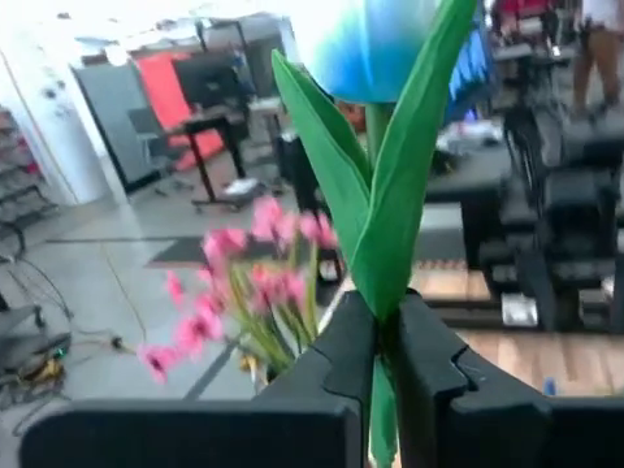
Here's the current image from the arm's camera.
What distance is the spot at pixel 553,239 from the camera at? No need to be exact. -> I'd say 388 mm.
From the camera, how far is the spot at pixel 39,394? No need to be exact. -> About 2357 mm from the camera.
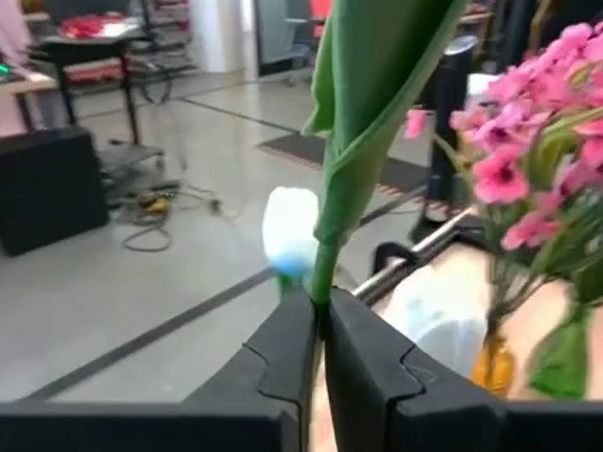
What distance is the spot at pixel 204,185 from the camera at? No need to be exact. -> I'd say 3215 mm.
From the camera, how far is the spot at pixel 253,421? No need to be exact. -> About 34 mm from the camera.
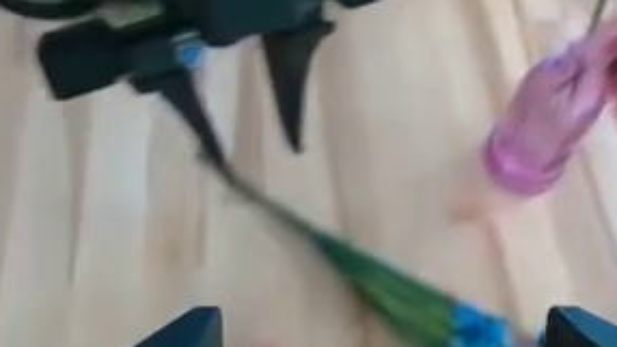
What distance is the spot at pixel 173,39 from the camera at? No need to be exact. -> I'd say 346 mm.
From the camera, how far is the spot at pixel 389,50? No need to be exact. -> About 625 mm from the camera.
